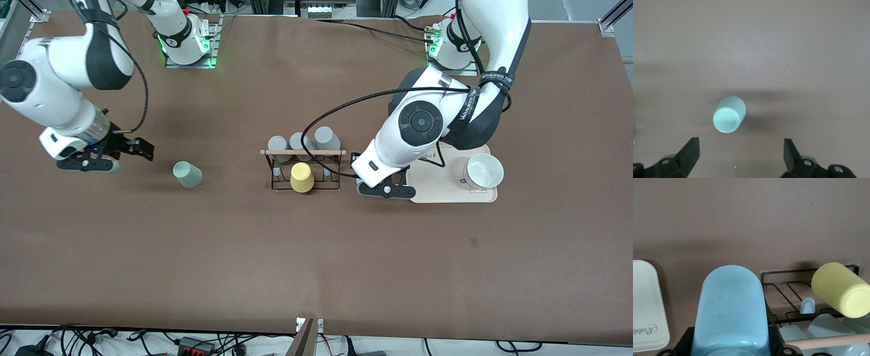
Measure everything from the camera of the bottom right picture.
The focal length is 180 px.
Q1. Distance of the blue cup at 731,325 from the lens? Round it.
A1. 13 centimeters

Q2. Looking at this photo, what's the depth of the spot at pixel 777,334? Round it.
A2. 14 centimeters

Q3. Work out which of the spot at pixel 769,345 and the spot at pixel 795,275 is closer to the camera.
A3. The spot at pixel 769,345

